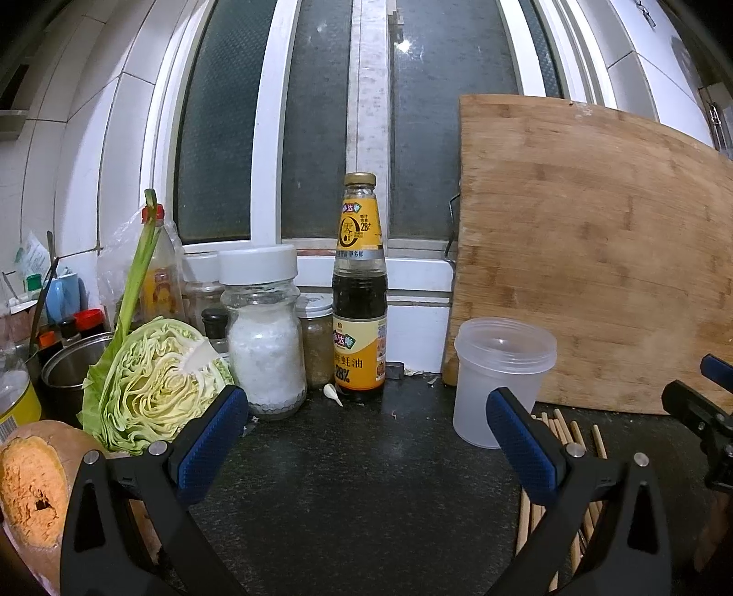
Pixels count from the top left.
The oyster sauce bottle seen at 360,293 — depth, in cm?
27.4 cm.
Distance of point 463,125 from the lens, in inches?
11.4 in.
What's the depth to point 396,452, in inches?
8.9 in.
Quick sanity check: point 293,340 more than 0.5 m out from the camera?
No.
